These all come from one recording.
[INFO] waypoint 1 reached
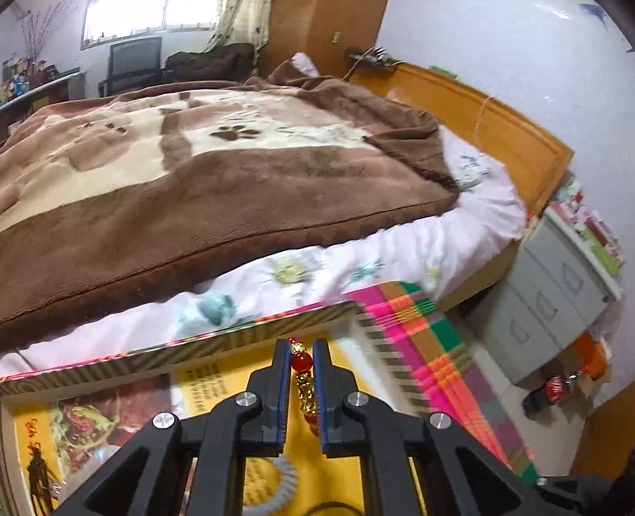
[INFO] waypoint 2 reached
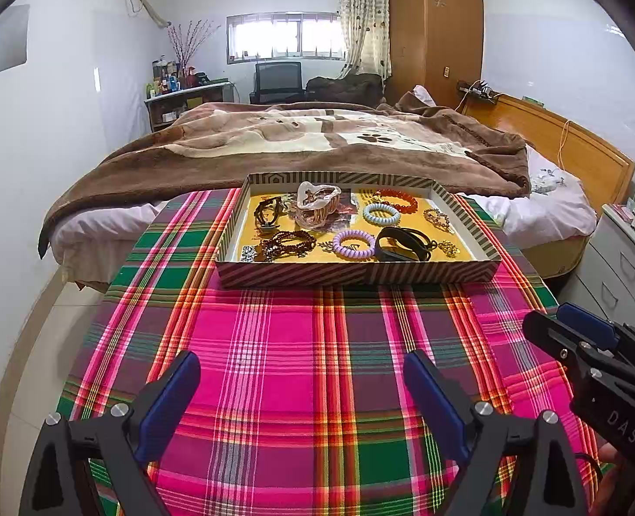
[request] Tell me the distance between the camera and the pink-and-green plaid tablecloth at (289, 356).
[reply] about 210 millimeters
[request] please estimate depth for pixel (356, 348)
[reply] about 220 millimeters
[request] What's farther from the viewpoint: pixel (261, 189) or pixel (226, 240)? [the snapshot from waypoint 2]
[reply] pixel (261, 189)
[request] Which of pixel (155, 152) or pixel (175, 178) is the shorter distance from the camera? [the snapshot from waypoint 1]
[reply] pixel (175, 178)
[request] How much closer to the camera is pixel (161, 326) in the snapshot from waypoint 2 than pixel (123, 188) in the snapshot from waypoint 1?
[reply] 146 millimeters
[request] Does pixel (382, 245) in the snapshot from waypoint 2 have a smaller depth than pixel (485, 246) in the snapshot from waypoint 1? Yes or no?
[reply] yes
